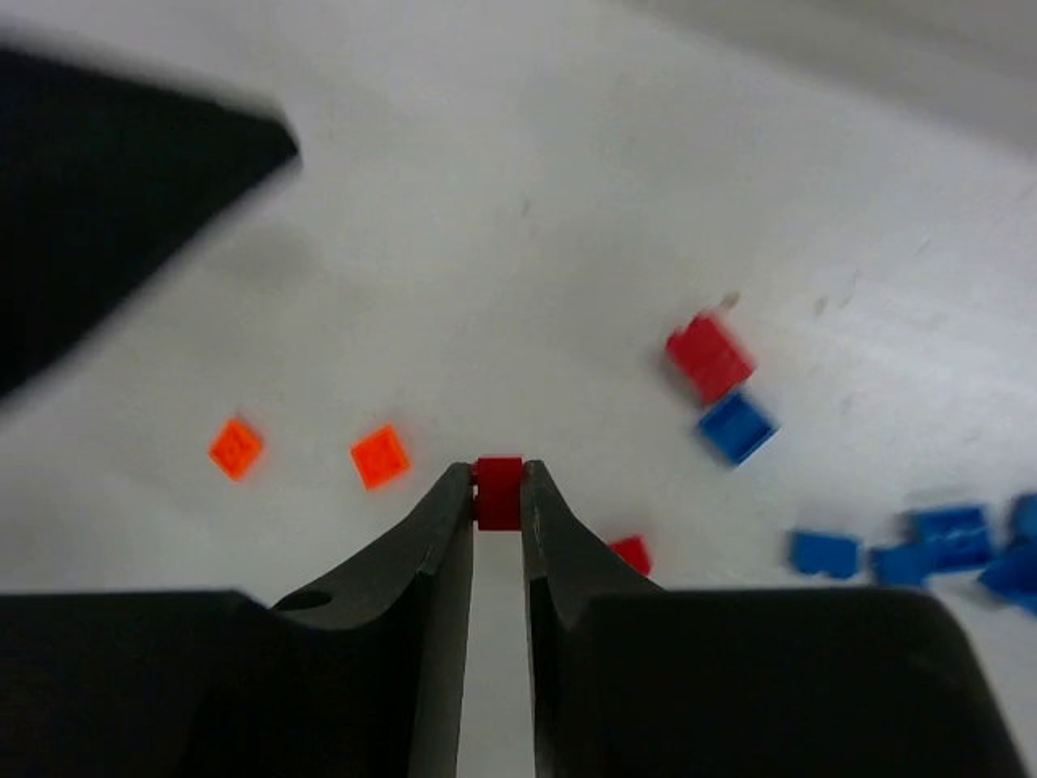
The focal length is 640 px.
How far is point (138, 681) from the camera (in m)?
0.03
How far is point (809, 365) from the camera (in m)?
0.18
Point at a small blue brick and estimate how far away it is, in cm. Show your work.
Pixel: (815, 551)
Opposite edges: (791, 551), (858, 559)
Size in the image = sqrt((858 - 791)^2 + (559 - 551)^2) = 67 px
Real size ≈ 1.7 cm
Depth = focal length * real size / size in the image = 640 * 1.7 / 67 = 16.2 cm
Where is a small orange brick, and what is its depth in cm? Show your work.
Pixel: (379, 457)
Opposite edges: (357, 468), (401, 446)
Size in the image = sqrt((401 - 357)^2 + (468 - 446)^2) = 49 px
Real size ≈ 1.7 cm
Depth = focal length * real size / size in the image = 640 * 1.7 / 49 = 22.2 cm
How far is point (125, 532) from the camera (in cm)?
24.8
